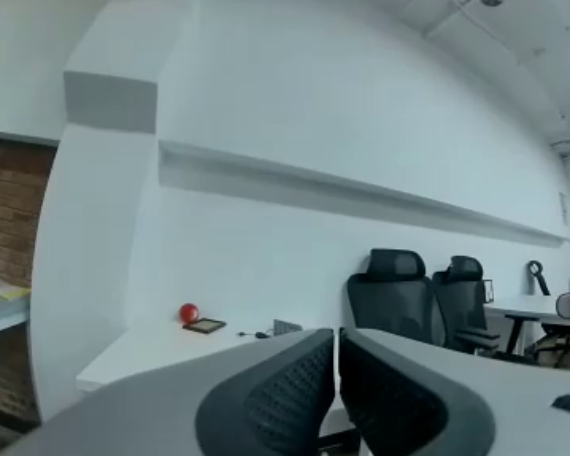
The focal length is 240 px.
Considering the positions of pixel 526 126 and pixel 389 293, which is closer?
pixel 389 293

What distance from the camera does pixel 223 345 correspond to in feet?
2.875

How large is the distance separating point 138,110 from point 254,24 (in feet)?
2.843

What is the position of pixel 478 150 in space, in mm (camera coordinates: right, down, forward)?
(1722, -708, 1648)

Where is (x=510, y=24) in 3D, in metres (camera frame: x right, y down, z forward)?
(2.115, -2.061, 1.226)

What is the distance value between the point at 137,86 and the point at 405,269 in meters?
1.607

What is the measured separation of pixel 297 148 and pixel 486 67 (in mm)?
2734

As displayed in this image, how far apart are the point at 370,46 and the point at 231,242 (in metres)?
1.678

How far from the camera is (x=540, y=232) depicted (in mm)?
1953

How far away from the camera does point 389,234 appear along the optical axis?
144.5 centimetres

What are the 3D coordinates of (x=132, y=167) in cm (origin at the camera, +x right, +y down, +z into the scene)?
(-65.2, -24.3, 95.8)

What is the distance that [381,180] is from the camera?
1284mm

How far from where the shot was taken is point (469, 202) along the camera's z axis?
1.502m

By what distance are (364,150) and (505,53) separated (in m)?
2.419

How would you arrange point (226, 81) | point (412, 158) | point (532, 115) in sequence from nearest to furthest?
point (226, 81)
point (412, 158)
point (532, 115)

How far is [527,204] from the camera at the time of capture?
6.082 feet

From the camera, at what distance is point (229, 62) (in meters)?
1.122

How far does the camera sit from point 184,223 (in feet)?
3.818

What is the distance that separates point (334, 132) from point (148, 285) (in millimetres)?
1210

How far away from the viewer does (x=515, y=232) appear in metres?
1.908

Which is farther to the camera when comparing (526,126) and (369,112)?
(526,126)

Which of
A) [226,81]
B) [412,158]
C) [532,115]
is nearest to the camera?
[226,81]

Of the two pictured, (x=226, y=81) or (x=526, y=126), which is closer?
(x=226, y=81)
